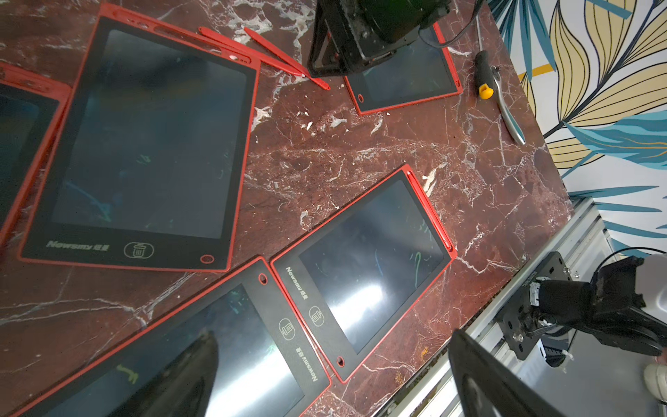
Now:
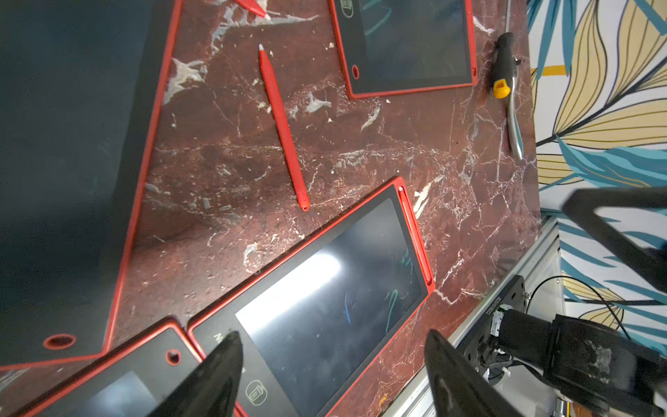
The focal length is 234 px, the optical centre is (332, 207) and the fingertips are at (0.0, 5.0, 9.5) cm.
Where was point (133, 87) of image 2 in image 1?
[237, 124]
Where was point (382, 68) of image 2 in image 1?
[380, 93]
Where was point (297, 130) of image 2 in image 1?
[326, 138]
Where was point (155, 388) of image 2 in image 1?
[253, 298]
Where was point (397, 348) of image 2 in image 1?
[429, 306]
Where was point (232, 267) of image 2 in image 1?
[293, 226]
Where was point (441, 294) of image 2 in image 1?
[465, 262]
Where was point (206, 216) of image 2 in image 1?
[276, 193]
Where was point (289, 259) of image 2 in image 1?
[328, 222]
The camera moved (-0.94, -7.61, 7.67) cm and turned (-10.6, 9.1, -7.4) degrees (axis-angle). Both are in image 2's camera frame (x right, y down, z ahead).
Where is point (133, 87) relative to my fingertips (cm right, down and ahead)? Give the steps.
Match in image 1: (237, 124)
Lens distortion: small
Corrected for the turn = (237, 124) rotated by (10.6, -9.1, 7.4) degrees = (195, 44)
Shift in x = 195 - 133 = 62 px
Pixels from centre = 195 - 332 = -137 px
Depth = (focal length * move right - pixels from centre * move ahead) / shift = (234 * (-0.94) - (-137) * 7.67) / 62 = (-219.96 - (-1050.79)) / 62 = 830.83 / 62 = 13.4 cm
Right of the camera: about -11.5 cm
Down from the camera: about -6.4 cm
Offset = (right, down, depth) - fingertips = (-11.5, -6.4, 13.4) - (0.0, 5.0, 9.5) = (-11.5, -11.4, 3.9) cm
Between the fingers? no
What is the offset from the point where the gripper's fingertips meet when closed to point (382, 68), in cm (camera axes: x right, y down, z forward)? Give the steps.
Match in image 1: (380, 93)
Lens distortion: small, but non-square pixels can throw off triangulation
Depth: about 22.7 cm
Right of the camera: about 4.8 cm
Down from the camera: about -12.6 cm
Offset = (right, down, depth) - fingertips = (4.8, -12.6, 22.7) - (0.0, 5.0, 9.5) = (4.8, -17.6, 13.2) cm
Between the fingers? no
